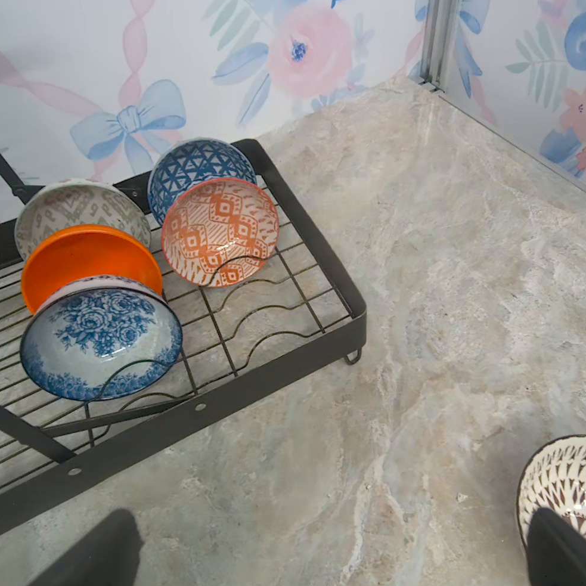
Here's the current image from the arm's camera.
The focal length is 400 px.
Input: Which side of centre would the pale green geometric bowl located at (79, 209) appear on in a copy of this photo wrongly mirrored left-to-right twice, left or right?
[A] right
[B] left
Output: B
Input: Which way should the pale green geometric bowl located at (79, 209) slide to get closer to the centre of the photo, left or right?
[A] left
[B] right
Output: B
